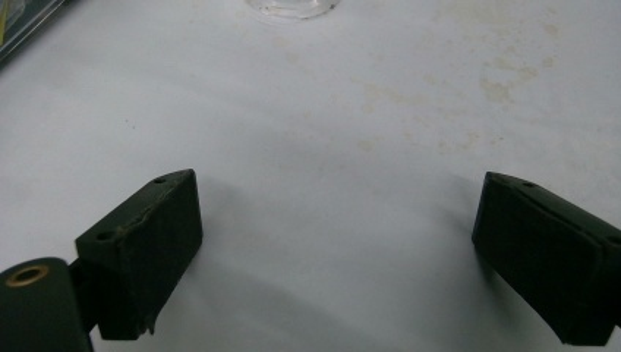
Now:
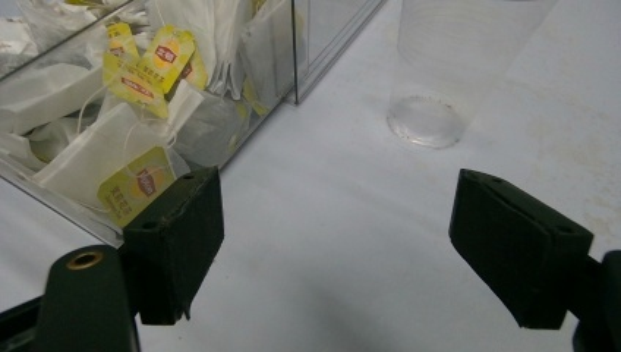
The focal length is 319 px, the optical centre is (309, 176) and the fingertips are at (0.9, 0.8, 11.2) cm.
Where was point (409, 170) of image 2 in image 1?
[265, 49]
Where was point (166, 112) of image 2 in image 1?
out of view
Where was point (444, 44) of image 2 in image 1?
out of view
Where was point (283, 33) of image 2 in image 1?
out of view
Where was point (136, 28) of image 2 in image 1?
out of view
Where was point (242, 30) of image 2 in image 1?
out of view
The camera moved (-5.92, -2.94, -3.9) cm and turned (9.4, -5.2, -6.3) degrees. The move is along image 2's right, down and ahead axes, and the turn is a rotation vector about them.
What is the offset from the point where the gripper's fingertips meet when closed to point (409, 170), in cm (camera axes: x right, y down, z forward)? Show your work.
In image 1: (265, 49)
Lens distortion: small
Corrected for the turn = (265, 49) rotated by (-9.4, 5.2, 6.3) degrees = (306, 105)
Shift in x = 306 - 409 = -103 px
Pixels from centre = 306 - 309 = -3 px
Depth = (focal length * move right - pixels from centre * move ahead) / shift = (319 * (-5.92) - (-3) * (-3.9)) / (-103) = (-1888.48 - 11.7) / (-103) = -1900.18 / (-103) = 18.4 cm
Right of the camera = (x - centre x) * depth / focal length = (409 - 309) * 18.4 / 319 = 5.8 cm
Down from the camera = (y - centre y) * depth / focal length = (170 - 176) * 18.4 / 319 = -0.3 cm
Offset = (right, down, depth) - fingertips = (5.8, -0.3, 18.4) - (0.9, 0.8, 11.2) = (4.9, -1.1, 7.2) cm
Between the fingers? no
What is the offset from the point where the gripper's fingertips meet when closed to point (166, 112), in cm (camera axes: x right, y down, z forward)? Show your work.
In image 1: out of view, so can't triangulate
Depth: about 14.1 cm
Right of the camera = (x - centre x) * depth / focal length = (166 - 309) * 14.1 / 319 = -6.3 cm
Down from the camera = (y - centre y) * depth / focal length = (112 - 176) * 14.1 / 319 = -2.8 cm
Offset = (right, down, depth) - fingertips = (-6.3, -2.8, 14.1) - (0.9, 0.8, 11.2) = (-7.2, -3.6, 2.9) cm
Between the fingers? no
